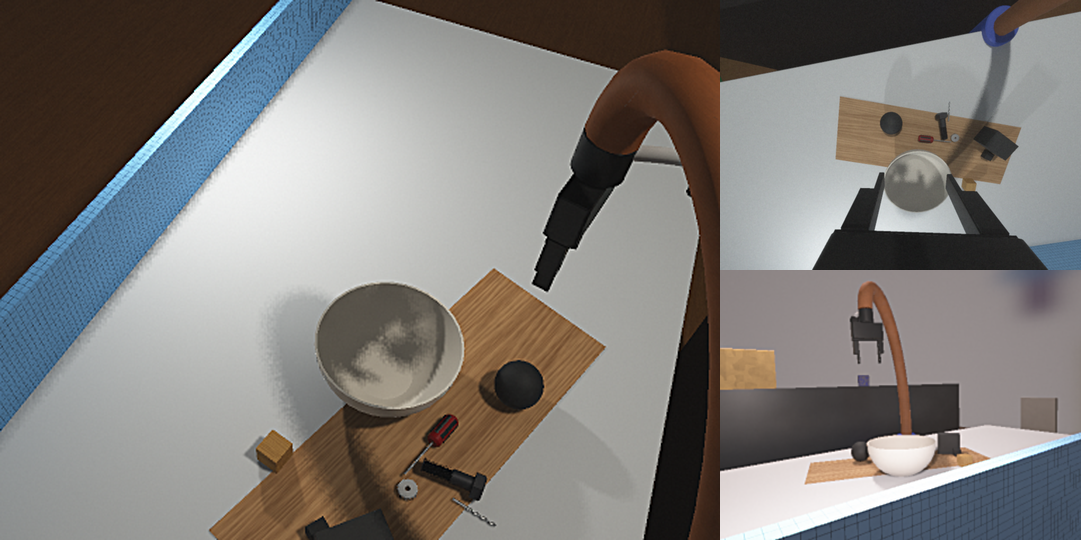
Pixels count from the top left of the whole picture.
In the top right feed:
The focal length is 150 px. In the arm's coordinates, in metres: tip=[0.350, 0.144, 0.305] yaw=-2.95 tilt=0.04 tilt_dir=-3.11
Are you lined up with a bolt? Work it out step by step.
Bolt: pixel (942, 124)
Spot straight below the gripper: (904, 125)
Offset right in the picture ≈ 0.113 m
Offset up in the picture ≈ 0.010 m
Picture right, in the arm's axes = (cos(yaw), sin(yaw)) = (cos(-2.95), sin(-2.95)) = (-0.982, -0.190)
Picture up, in the arm's axes = (-sin(yaw), cos(yaw)) = (0.190, -0.982)
Move = offset right · picture right + offset up · picture up = 0.113 · (-0.982, -0.190) + 0.010 · (0.190, -0.982) = (-0.109, -0.031) m
Target = tip + move = (0.350, 0.144) + (-0.109, -0.031) = (0.241, 0.113) m
Length of the move = √((-0.109)² + (-0.031)²) = 0.113 m
Lined up (within 0.02 m)? 0.113 ≥ 0.02, so no
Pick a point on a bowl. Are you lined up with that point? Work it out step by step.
Bowl: pixel (916, 181)
Spot straight below the gripper: (904, 125)
Offset right in the picture ≈ 0.047 m
Offset up in the picture ≈ -0.194 m
Picture right, in the arm's axes = (cos(yaw), sin(yaw)) = (cos(-2.95), sin(-2.95)) = (-0.982, -0.190)
Picture up, in the arm's axes = (-sin(yaw), cos(yaw)) = (0.190, -0.982)
Move = offset right · picture right + offset up · picture up = 0.047 · (-0.982, -0.190) + (-0.194) · (0.190, -0.982) = (-0.083, 0.182) m
Target = tip + move = (0.350, 0.144) + (-0.083, 0.182) = (0.267, 0.326) m
Length of the move = √((-0.083)² + 0.182²) = 0.200 m
Lined up (within 0.02 m)? 0.200 ≥ 0.02, so no
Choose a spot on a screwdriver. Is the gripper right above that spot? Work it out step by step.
Screwdriver: pixel (927, 139)
Spot straight below the gripper: (904, 125)
Offset right in the picture ≈ 0.072 m
Offset up in the picture ≈ -0.038 m
Picture right, in the arm's axes = (cos(yaw), sin(yaw)) = (cos(-2.95), sin(-2.95)) = (-0.982, -0.190)
Picture up, in the arm's axes = (-sin(yaw), cos(yaw)) = (0.190, -0.982)
Move = offset right · picture right + offset up · picture up = 0.072 · (-0.982, -0.190) + (-0.038) · (0.190, -0.982) = (-0.078, 0.024) m
Target = tip + move = (0.350, 0.144) + (-0.078, 0.024) = (0.272, 0.168) m
Length of the move = √((-0.078)² + 0.024²) = 0.082 m
Lined up (within 0.02 m)? 0.082 ≥ 0.02, so no
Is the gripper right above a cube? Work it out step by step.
Cube: pixel (987, 155)
Spot straight below the gripper: (904, 125)
Offset right in the picture ≈ 0.264 m
Offset up in the picture ≈ -0.089 m
Picture right, in the arm's axes = (cos(yaw), sin(yaw)) = (cos(-2.95), sin(-2.95)) = (-0.982, -0.190)
Picture up, in the arm's axes = (-sin(yaw), cos(yaw)) = (0.190, -0.982)
Move = offset right · picture right + offset up · picture up = 0.264 · (-0.982, -0.190) + (-0.089) · (0.190, -0.982) = (-0.276, 0.037) m
Target = tip + move = (0.350, 0.144) + (-0.276, 0.037) = (0.074, 0.181) m
Length of the move = √((-0.276)² + 0.037²) = 0.278 m
Lined up (within 0.02 m)? 0.278 ≥ 0.02, so no
